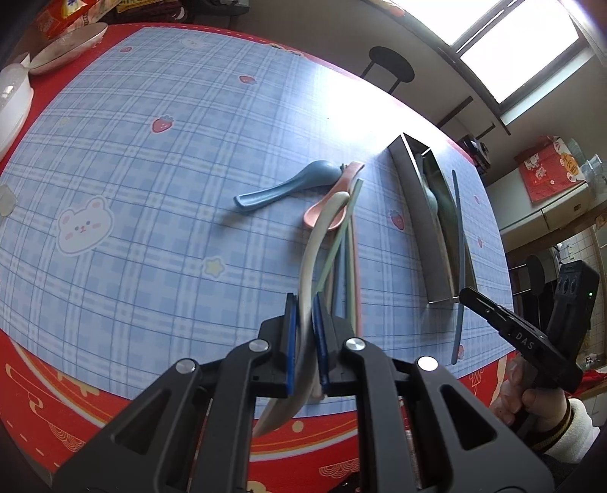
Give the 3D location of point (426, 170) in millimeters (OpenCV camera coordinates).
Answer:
(234, -140, 383)

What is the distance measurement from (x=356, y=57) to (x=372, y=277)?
48.75 inches

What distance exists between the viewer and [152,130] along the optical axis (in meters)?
0.200

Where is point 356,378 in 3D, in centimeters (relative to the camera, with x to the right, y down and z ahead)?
(1.8, 4.4, 6.6)

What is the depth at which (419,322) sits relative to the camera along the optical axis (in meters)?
0.261

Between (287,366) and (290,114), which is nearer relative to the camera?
(287,366)

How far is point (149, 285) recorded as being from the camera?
156mm

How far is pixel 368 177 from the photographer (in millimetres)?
313

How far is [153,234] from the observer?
17.1 centimetres

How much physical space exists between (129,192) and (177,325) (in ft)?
0.426

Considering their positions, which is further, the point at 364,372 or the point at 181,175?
the point at 181,175

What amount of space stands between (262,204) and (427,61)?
1381 mm

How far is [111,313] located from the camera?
0.133m

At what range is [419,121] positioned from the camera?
1.692 ft

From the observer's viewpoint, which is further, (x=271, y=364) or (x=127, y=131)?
(x=127, y=131)

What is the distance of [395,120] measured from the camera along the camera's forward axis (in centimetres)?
44.2

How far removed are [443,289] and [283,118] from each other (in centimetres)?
30.9
